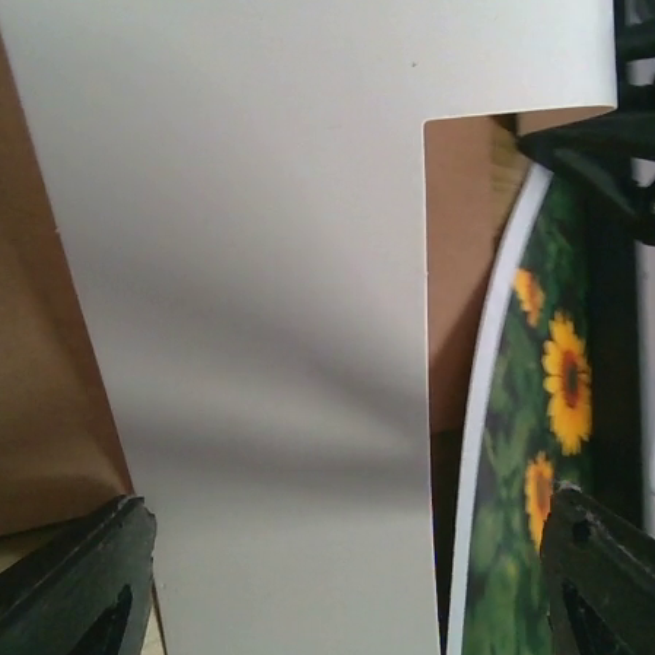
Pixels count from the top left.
What move do the gripper fingers need, in their own frame, to reach the white sheet near (225, 117) (m)? A rough figure will do. Digits only. Count right and up and forward as positive.
Answer:
-0.02, 0.06, 0.05
